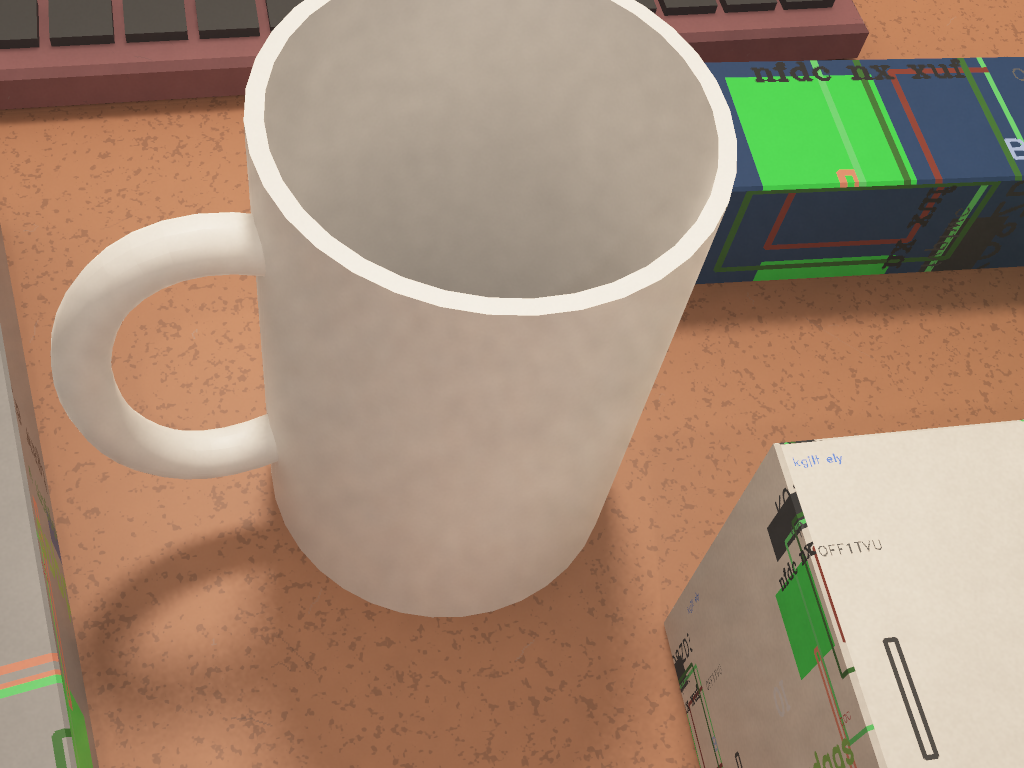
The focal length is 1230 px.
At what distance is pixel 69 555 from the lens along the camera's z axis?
0.262 meters

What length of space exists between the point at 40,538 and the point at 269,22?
16.7cm

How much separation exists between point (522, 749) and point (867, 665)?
0.300 feet

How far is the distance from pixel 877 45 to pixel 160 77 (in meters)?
0.219

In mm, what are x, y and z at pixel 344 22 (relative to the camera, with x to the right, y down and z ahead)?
(-29, -62, 209)

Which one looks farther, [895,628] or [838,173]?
[838,173]

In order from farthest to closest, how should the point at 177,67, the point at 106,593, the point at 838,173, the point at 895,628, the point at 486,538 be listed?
the point at 177,67, the point at 838,173, the point at 106,593, the point at 486,538, the point at 895,628

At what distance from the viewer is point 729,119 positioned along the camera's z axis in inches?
7.83

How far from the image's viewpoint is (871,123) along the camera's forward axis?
31.1 centimetres

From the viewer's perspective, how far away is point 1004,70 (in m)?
0.328

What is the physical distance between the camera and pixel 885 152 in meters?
0.306

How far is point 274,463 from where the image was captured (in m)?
0.259

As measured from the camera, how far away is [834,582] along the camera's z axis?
0.190 metres

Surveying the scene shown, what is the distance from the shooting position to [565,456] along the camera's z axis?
214 millimetres

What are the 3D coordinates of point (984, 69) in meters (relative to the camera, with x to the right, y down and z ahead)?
(0.126, -0.084, 0.328)

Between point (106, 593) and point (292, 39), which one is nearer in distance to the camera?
point (292, 39)

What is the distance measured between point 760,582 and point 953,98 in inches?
6.61

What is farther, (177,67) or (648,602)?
(177,67)

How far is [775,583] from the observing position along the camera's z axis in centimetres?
20.8

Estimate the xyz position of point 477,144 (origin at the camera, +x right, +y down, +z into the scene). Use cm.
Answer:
(-0.7, -4.9, 24.9)

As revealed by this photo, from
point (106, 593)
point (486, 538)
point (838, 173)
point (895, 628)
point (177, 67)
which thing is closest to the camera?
point (895, 628)

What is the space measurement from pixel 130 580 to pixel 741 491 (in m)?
0.140

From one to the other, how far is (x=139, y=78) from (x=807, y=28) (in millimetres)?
193
